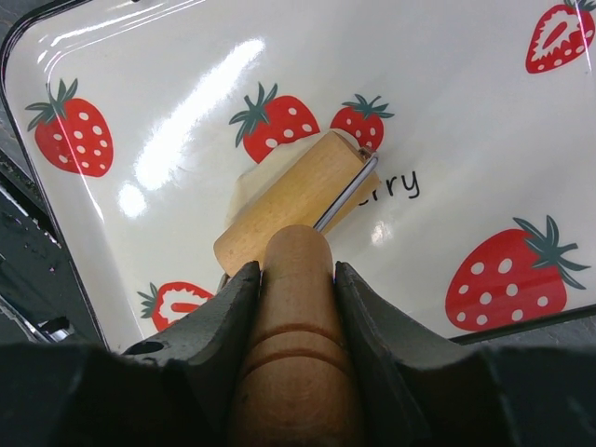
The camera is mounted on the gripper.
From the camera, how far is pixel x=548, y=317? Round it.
Maybe 10 inches.
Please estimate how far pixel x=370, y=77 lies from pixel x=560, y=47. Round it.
It comes to 4 inches.
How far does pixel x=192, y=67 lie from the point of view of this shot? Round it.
Its depth is about 10 inches.
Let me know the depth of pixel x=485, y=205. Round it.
Its depth is about 9 inches.
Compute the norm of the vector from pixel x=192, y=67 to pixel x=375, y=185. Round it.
approx 5 inches
